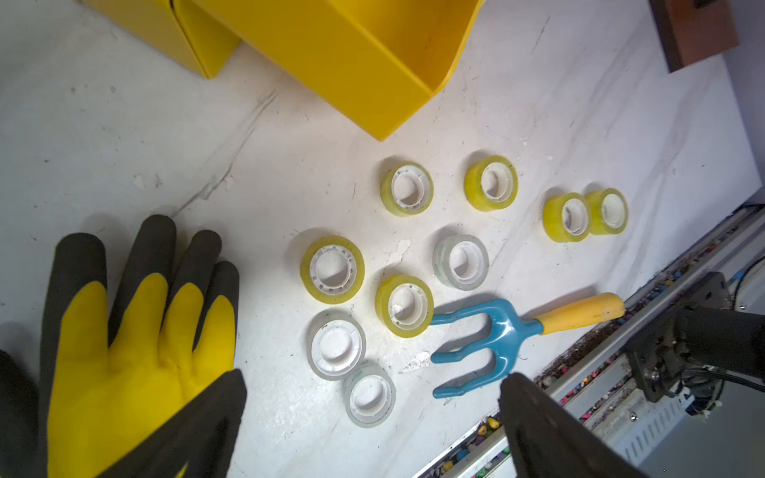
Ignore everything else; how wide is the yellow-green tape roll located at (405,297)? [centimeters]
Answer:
about 4.5 centimeters
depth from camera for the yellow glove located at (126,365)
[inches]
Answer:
about 6.2 inches
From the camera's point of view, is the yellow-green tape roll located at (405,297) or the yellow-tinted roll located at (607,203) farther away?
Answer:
the yellow-tinted roll
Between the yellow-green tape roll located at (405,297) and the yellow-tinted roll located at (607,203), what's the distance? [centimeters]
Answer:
about 25.7 centimeters
